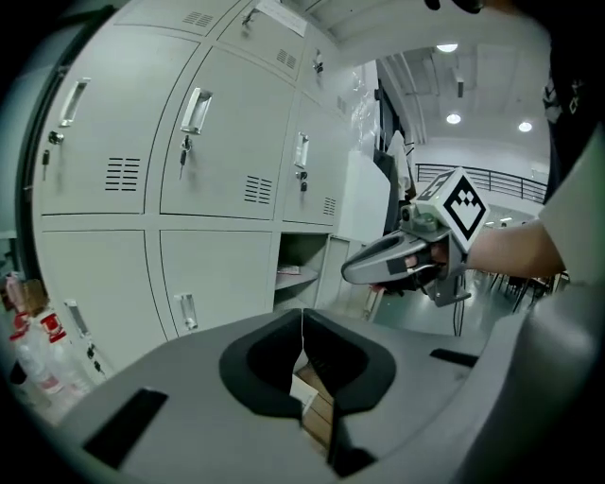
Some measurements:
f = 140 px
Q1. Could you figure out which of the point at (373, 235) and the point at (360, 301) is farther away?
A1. The point at (373, 235).

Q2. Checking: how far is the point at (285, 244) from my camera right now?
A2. Approximately 92 cm.

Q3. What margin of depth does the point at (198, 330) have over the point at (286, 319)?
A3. Approximately 21 cm.

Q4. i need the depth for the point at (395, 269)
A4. Approximately 15 cm.

